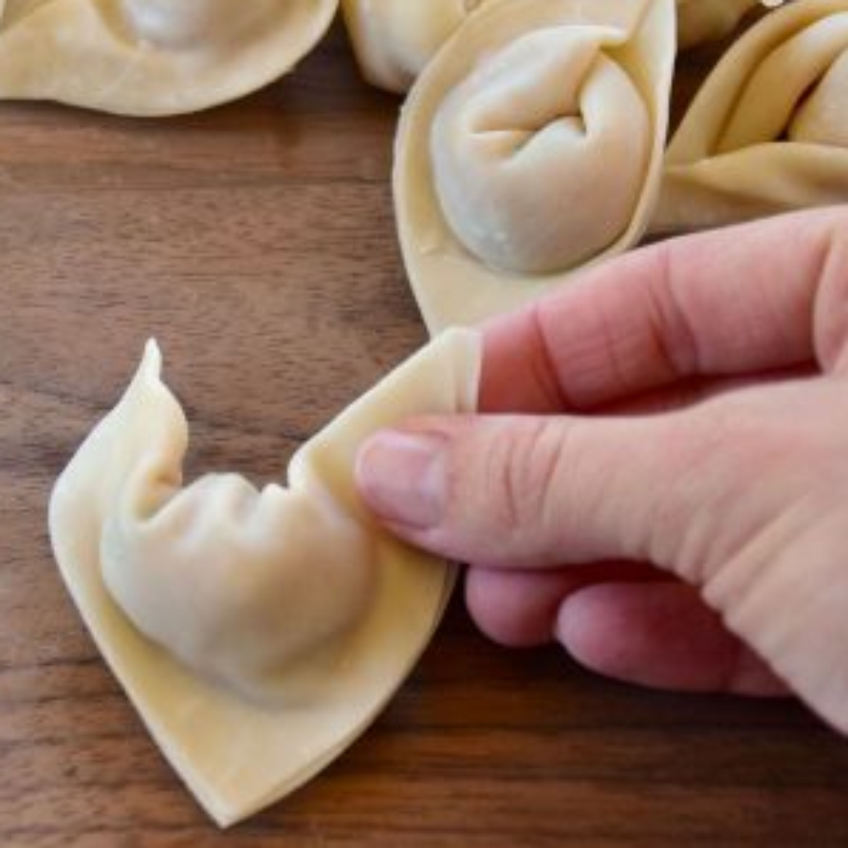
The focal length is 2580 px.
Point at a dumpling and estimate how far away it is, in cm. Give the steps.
Pixel: (251, 587)
Endpoints: (183, 781), (456, 331)
Apparent span = √((456 - 183)² + (781 - 331)²) = 526 px
Actual span ≈ 8.0 cm
Depth = focal length · actual span / apparent span = 2580 · 8.0 / 526 = 39.2 cm
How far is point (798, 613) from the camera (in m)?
0.343
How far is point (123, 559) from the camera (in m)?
0.394
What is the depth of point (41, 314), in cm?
43.5
